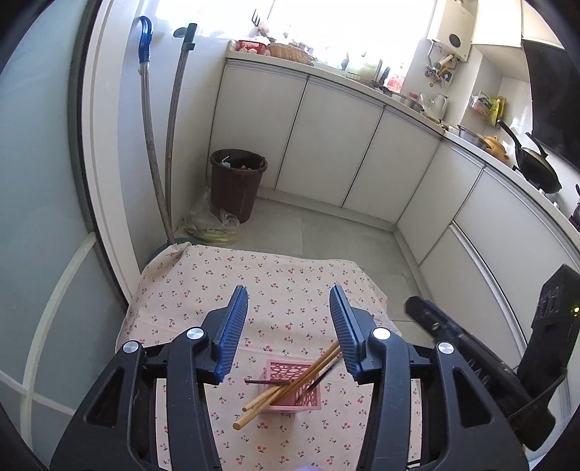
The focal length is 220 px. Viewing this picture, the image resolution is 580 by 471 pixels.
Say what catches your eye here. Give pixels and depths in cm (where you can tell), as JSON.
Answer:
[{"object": "pink lattice holder", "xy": [291, 393]}, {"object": "cherry-print cloth", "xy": [218, 276], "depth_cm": 48.2}, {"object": "brown bin", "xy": [237, 184], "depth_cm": 89.4}]

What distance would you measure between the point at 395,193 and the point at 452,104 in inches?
37.26

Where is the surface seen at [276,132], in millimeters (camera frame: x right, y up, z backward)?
(-68, 510, -1014)

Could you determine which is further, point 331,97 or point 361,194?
point 361,194

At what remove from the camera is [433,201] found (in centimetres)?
101.6

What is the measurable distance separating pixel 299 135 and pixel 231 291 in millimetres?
850

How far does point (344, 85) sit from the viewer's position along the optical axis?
853 mm

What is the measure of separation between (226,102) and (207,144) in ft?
0.766

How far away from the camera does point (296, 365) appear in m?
0.288

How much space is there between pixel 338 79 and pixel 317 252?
0.838 metres

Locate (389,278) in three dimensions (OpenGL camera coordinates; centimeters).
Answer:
(50.6, -21.3, -105.7)

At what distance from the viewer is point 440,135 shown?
95.0cm

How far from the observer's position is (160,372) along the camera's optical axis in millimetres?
62

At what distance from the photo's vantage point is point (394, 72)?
1.180 m

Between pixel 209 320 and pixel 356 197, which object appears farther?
pixel 356 197

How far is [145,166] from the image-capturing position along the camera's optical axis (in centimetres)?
50.5

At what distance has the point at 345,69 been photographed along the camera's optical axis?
114.5cm
